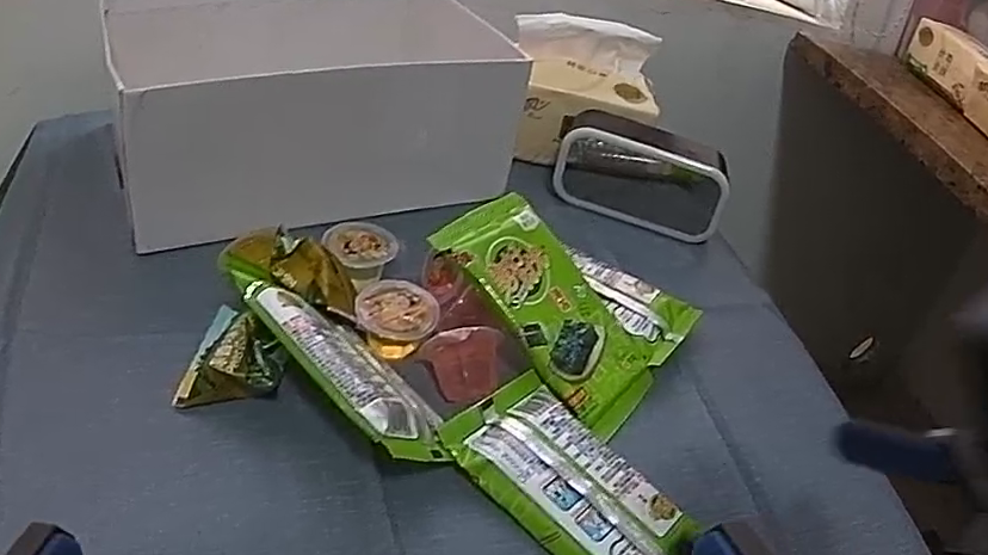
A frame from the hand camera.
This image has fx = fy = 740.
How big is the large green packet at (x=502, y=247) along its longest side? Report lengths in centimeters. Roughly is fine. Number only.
15
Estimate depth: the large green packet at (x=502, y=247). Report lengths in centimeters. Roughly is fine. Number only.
42
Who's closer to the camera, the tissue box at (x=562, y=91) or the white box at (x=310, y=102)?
white box
